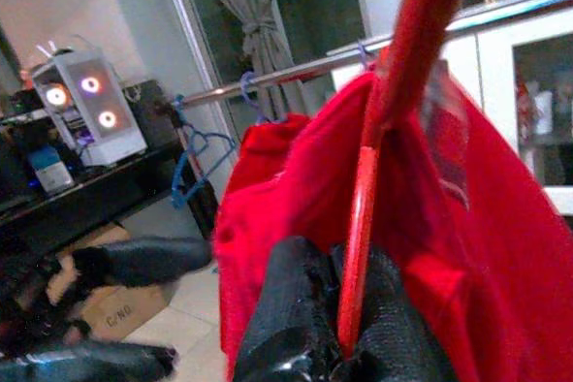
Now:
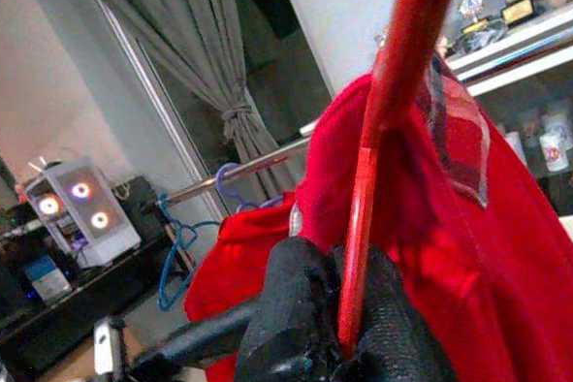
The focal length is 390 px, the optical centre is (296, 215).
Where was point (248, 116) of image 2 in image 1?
[271, 34]
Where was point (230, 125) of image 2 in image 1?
[250, 40]
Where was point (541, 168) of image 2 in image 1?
[566, 133]
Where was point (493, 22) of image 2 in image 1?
out of view
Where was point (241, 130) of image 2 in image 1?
[262, 47]
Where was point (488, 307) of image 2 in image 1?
moved
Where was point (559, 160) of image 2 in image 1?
out of view
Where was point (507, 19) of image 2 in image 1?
out of view
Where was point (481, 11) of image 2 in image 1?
out of view
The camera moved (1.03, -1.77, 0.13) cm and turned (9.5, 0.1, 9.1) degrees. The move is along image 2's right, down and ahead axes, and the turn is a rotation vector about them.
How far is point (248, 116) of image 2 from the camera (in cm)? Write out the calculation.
Same point in image 1: (271, 34)
Lens distortion: small
With the camera's turn undone = (271, 34) rotated by (-9.5, -0.1, -9.1) degrees = (250, 113)
Parallax in y = 113 - 116 = -3 px, too small to triangulate
Estimated depth: about 130.6 cm
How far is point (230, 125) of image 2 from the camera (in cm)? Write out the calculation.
Same point in image 1: (250, 40)
Lens distortion: small
With the camera's turn undone = (250, 40) rotated by (-9.5, -0.1, -9.1) degrees = (231, 121)
Parallax in y = 121 - 125 = -4 px, too small to triangulate
Estimated depth: about 131.1 cm
